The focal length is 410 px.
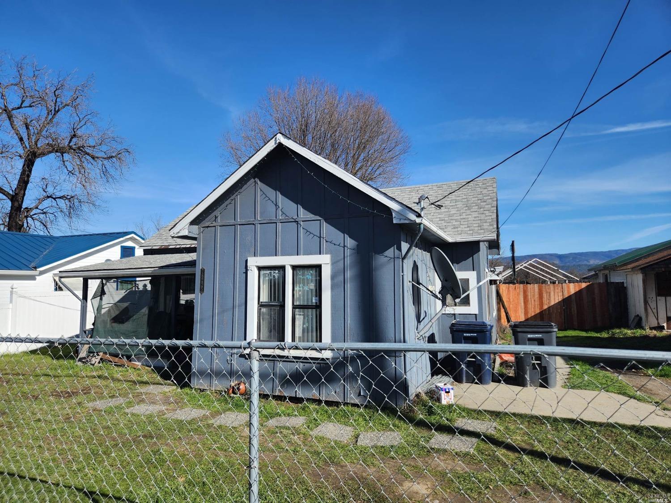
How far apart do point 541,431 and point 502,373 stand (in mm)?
3495

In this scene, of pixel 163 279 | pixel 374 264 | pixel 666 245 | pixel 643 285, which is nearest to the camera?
pixel 374 264

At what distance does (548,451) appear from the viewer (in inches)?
183

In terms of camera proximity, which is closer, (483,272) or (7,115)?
(483,272)

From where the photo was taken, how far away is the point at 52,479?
12.7ft

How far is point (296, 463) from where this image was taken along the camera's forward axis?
172 inches

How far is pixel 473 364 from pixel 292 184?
4.99 metres

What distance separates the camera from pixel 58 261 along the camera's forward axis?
15.5m

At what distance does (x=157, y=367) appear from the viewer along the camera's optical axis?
10086mm

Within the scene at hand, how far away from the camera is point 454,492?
3.78 meters

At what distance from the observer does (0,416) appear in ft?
20.5

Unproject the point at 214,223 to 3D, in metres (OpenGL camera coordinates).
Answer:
(-2.38, 0.55, -8.19)

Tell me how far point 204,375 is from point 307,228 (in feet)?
11.3

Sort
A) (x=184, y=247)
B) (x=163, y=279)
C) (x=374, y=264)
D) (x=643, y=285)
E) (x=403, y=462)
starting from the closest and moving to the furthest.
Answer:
(x=403, y=462)
(x=374, y=264)
(x=163, y=279)
(x=184, y=247)
(x=643, y=285)

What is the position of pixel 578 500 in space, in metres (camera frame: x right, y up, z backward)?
(2.08, -2.13, -3.55)

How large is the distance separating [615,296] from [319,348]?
20.3 metres

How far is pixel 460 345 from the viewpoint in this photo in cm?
206

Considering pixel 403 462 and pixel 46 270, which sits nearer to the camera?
pixel 403 462

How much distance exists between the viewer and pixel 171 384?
8.38 meters

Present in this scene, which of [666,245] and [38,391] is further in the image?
[666,245]

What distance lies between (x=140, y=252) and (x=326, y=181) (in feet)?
56.5

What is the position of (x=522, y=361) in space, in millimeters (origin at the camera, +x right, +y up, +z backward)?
(3486, -2041, -7723)

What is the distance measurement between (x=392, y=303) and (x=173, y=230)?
14.7 feet
